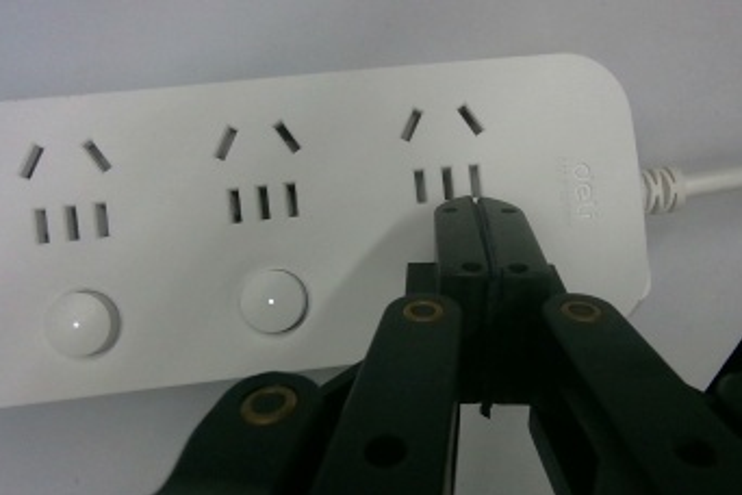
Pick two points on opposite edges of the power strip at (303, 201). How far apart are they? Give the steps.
Physical span ≈ 6.7 cm
Endpoints: (292, 79), (318, 366)
Span in pixels = √((318 − 292)² + (366 − 79)²) = 288 px
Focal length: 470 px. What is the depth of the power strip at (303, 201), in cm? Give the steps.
Distance from the camera = focal length × physical span / span in pixels = 470 × 6.7 / 288 = 10.9 cm
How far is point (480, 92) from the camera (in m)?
0.111
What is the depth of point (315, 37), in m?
0.139
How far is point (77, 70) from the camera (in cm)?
13.5
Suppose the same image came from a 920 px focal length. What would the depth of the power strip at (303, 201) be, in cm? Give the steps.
Distance from the camera = focal length × physical span / span in pixels = 920 × 6.7 / 288 = 21.4 cm
